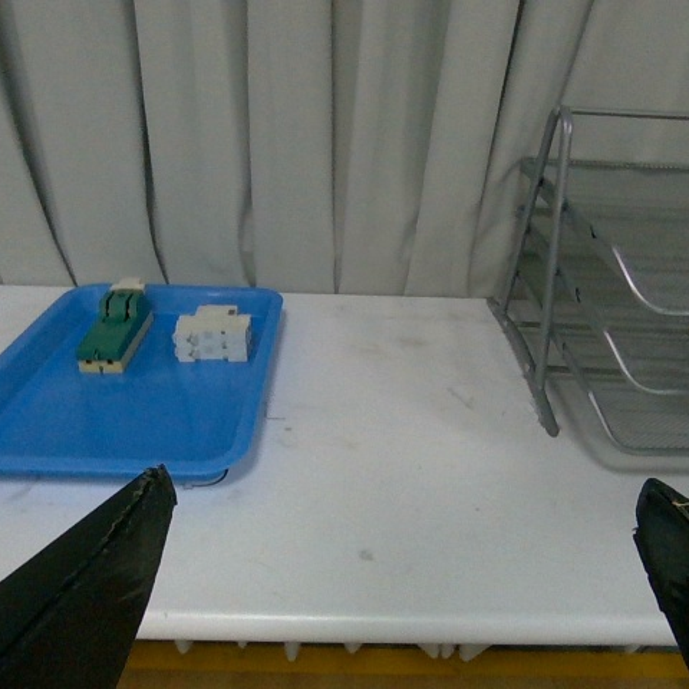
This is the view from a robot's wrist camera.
How close are the fingertips to the rack at (623, 269), distance-wise? Report lengths in metres. Digits only.
Answer:
0.352
